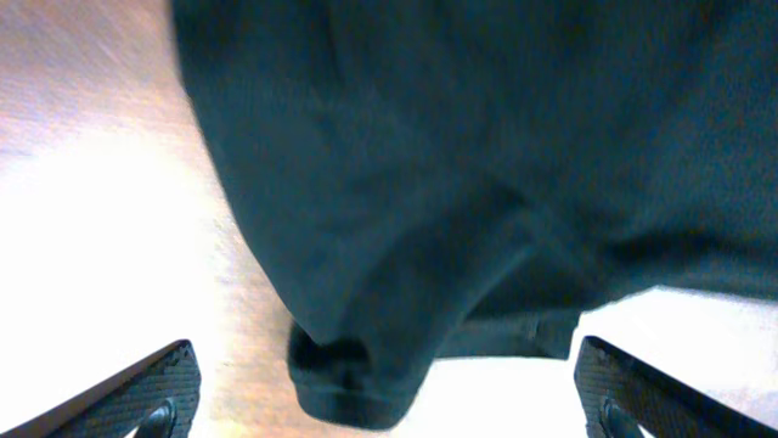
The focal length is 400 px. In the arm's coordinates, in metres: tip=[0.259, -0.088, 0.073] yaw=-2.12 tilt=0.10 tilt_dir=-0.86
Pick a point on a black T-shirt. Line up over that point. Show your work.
Black T-shirt: pixel (495, 158)
Where the gripper would land: (383, 229)
Error right in the image ~ 0.046 m
Error up in the image ~ 0.032 m
Image right, in the arm's axes = (cos(yaw), sin(yaw)) = (cos(-2.12), sin(-2.12)) = (-0.522, -0.853)
Image up, in the arm's axes = (-sin(yaw), cos(yaw)) = (0.853, -0.522)
Move = error right * image right + error up * image up = 0.046 * (-0.522, -0.853) + 0.032 * (0.853, -0.522) = (0.003, -0.056) m
Goal = tip + move = (0.259, -0.088) + (0.003, -0.056) = (0.262, -0.144) m
Distance to move = sqrt(0.003**2 + (-0.056)**2) = 0.056 m
Lined up before moving (within 0.02 m)? 0.056 >= 0.02, so no
